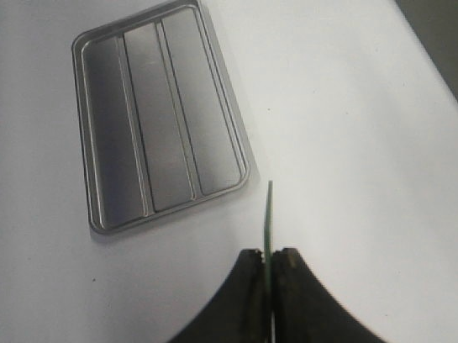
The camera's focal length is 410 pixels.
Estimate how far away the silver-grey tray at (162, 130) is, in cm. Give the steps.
True size ~ 14.8 cm
Opposite edges: (81, 135), (230, 89)
Apparent size = sqrt((230 - 81)**2 + (135 - 89)**2) = 156 px
Distance from the camera = focal length * true size / apparent size = 410 * 14.8 / 156 = 38.9 cm
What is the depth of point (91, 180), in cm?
37.4
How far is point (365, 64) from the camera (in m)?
0.378
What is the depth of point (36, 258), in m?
0.362
